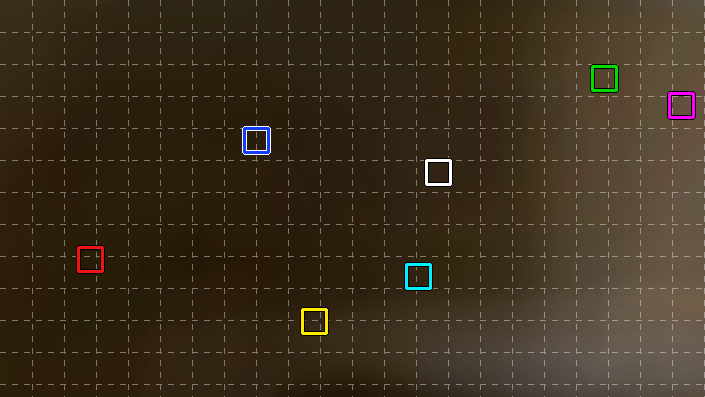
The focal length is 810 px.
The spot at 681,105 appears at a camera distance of 22.4 cm.
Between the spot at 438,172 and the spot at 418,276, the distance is 3.0 cm.
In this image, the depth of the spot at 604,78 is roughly 22.6 cm.
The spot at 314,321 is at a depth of 22.4 cm.
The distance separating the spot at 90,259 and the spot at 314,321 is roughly 6.5 cm.
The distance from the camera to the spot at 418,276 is 22.3 cm.
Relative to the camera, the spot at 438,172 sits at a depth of 22.6 cm.
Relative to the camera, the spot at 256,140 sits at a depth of 23.1 cm.
